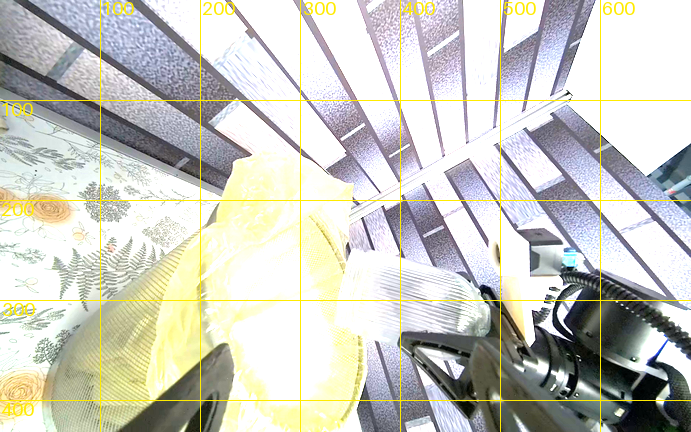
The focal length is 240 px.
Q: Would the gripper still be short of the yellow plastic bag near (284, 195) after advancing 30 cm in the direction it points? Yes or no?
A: No
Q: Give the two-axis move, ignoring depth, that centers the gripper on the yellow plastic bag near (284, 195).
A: Left 4.9 cm, then up 1.7 cm
